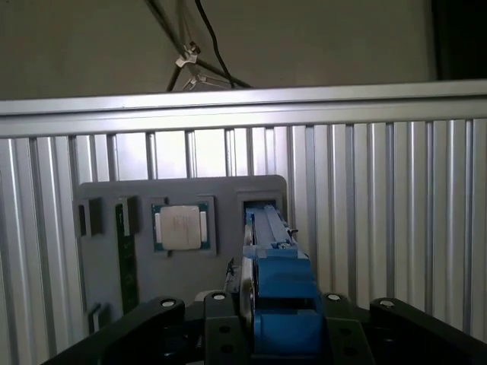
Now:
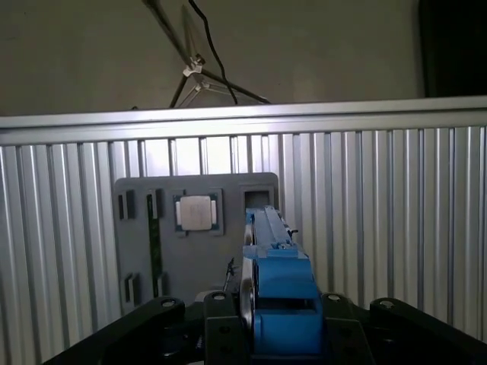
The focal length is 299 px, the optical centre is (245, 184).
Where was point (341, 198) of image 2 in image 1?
[366, 208]
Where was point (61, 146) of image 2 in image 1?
[9, 141]
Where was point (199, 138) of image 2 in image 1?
[186, 131]
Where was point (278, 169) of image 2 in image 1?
[286, 171]
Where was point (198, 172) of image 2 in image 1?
[184, 176]
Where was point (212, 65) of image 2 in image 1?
[210, 56]
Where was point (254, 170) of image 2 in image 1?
[256, 173]
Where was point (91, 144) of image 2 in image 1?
[47, 139]
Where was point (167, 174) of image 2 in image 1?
[145, 178]
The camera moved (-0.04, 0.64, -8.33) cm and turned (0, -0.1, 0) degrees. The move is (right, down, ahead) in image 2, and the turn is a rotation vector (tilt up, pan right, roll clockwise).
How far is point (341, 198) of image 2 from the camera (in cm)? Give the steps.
Match in image 1: (366, 208)
Lens distortion: small
Without the rotation = (366, 208) rotated by (0, 0.1, 0) degrees = (367, 208)
Shift in x = 367 - 341 = 26 px
Pixels from centre = 367 - 245 = 122 px
Depth = (focal length × move right - pixels from centre × move ahead) / shift = (299 × (-0.04) - 122 × (-8.33)) / 26 = (-11.96 - (-1016.26)) / 26 = 1004.3 / 26 = 38.6 cm
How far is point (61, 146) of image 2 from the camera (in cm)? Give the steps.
Match in image 1: (9, 141)
Lens distortion: small
Without the rotation = (9, 141) rotated by (0, 0.1, 0) degrees = (10, 141)
Shift in x = 10 - 61 = -51 px
Pixels from centre = 10 - 245 = -235 px
Depth = (focal length × move right - pixels from centre × move ahead) / shift = (299 × (-0.04) - (-235) × (-8.33)) / (-51) = (-11.96 - 1957.55) / (-51) = -1969.51 / (-51) = 38.6 cm
